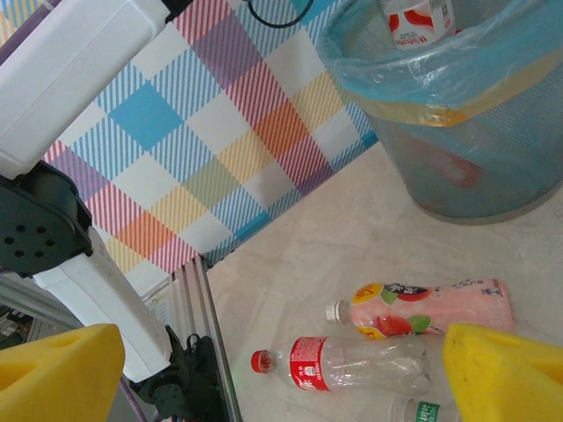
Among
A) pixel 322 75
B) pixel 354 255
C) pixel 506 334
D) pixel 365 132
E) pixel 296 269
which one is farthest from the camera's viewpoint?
pixel 365 132

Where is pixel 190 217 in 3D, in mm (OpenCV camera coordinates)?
(-180, 11, 717)

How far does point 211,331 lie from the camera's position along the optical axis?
60.8cm

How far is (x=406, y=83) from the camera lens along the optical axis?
306 mm

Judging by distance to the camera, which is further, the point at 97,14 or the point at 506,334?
the point at 97,14

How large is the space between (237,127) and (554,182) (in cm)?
48.6

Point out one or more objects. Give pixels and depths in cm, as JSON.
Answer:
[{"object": "bin", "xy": [465, 115], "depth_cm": 30.9}, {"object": "pink bottle", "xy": [426, 307], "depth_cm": 38.1}, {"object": "red-labelled bottle", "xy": [352, 362], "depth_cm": 40.4}]

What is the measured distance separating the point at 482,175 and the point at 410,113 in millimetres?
136

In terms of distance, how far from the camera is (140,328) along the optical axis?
391mm

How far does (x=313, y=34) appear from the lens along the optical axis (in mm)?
599

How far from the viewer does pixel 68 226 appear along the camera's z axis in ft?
0.957

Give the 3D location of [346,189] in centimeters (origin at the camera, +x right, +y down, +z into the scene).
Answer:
(13.0, -4.3, 65.2)

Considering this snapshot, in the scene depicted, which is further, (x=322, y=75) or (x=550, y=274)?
(x=322, y=75)

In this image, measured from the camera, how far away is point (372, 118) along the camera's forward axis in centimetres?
41.1

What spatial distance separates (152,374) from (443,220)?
443 mm

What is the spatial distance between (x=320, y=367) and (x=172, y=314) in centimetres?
38.8

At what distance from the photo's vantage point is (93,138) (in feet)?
1.879

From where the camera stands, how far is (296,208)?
693mm
